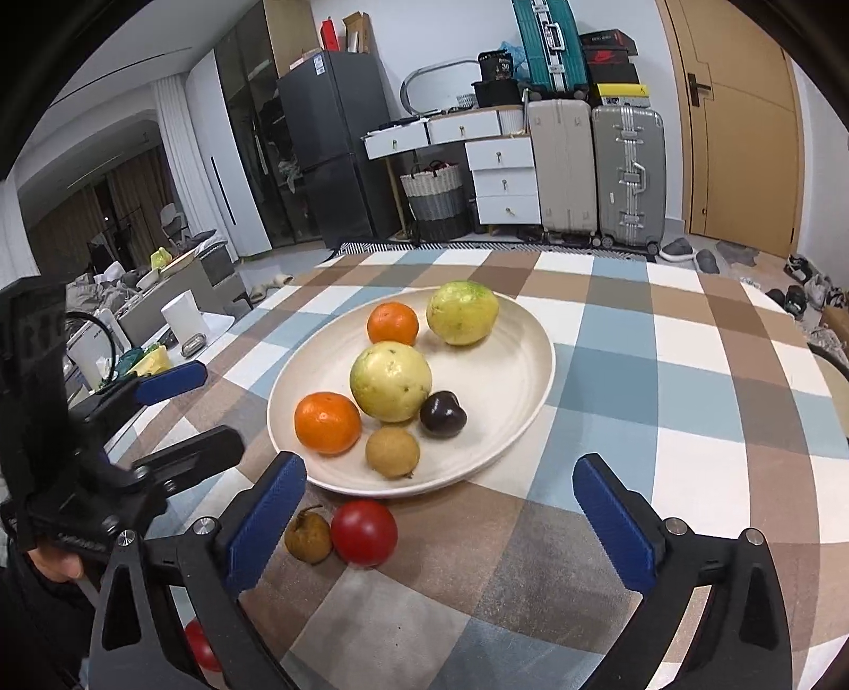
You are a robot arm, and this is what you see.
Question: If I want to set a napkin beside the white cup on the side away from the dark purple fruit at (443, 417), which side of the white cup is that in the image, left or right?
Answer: left

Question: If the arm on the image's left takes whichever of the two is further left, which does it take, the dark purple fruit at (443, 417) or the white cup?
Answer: the white cup

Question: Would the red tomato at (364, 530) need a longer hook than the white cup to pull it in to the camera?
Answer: no

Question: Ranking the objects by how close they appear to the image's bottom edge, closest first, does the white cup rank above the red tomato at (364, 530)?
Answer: no

